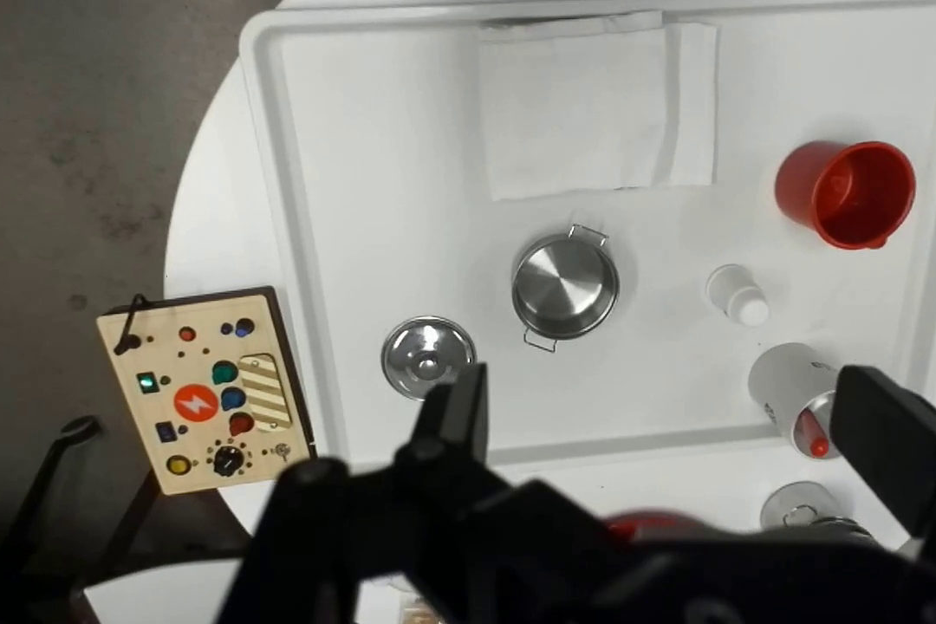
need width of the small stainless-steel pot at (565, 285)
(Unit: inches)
4.0 in
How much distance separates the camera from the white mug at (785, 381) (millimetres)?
604 mm
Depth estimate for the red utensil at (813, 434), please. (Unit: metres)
0.559 m
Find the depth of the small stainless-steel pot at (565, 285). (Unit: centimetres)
61.4 cm
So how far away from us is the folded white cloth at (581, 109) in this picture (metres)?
0.554 m
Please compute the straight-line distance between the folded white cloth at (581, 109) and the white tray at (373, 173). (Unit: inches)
7.6 in
